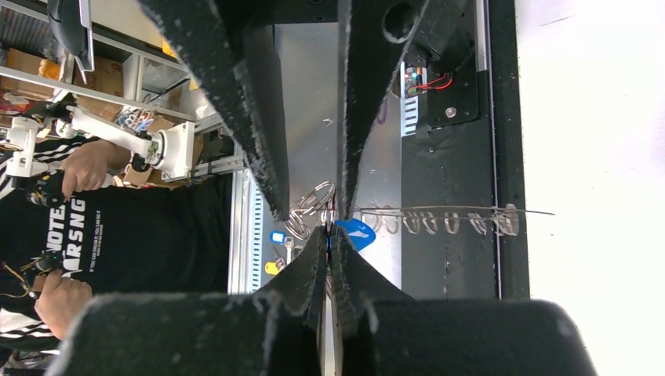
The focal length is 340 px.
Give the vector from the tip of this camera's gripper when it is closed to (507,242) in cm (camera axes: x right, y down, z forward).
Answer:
(20.9, 4.4, 25.1)

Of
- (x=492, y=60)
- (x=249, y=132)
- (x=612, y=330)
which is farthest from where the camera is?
(x=492, y=60)

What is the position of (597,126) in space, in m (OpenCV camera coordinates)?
(0.279, -0.068, 0.354)

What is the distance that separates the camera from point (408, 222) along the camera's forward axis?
489mm

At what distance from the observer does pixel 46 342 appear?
81.1 centimetres

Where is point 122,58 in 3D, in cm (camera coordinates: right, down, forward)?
(-158.8, -100.1, 252.9)

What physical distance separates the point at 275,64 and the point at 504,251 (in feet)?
1.229

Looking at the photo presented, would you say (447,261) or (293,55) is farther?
(293,55)

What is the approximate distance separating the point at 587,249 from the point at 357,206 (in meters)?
0.306

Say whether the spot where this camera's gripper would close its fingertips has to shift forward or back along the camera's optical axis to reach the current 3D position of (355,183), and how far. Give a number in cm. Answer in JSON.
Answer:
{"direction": "back", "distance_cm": 2.9}

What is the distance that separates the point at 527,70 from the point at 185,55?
0.432 m

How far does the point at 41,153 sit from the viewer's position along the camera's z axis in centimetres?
79.0

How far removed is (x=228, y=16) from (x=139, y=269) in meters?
0.978

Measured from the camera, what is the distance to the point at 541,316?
0.032 m

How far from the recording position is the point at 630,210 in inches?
13.01

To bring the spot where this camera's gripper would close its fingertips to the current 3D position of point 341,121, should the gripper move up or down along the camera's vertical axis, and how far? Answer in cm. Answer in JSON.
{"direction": "up", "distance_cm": 3.9}

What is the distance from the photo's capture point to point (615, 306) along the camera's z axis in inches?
13.04

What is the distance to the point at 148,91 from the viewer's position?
301.4cm

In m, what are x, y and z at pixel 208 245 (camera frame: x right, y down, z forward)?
(-0.373, 0.164, 1.014)

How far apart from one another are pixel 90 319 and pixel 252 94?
7.5 cm

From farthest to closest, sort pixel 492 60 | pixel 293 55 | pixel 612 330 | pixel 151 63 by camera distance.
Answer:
pixel 151 63 > pixel 293 55 > pixel 492 60 > pixel 612 330

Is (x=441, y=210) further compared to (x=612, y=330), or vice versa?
(x=441, y=210)

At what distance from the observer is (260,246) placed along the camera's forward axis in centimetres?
71.9

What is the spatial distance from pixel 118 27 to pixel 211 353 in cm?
292.2

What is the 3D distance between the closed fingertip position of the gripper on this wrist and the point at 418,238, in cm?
35.3

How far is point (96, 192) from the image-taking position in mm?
888

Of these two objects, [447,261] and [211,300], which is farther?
[447,261]
